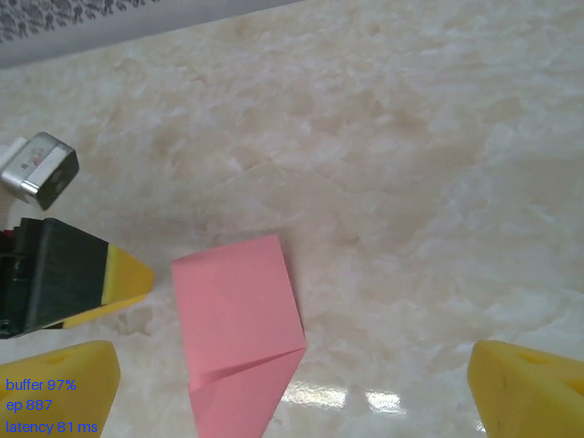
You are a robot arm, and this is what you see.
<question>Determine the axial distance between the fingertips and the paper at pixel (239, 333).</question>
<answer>Roughly 16.0 cm ahead of the tips.</answer>
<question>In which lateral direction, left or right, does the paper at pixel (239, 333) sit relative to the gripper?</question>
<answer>left</answer>
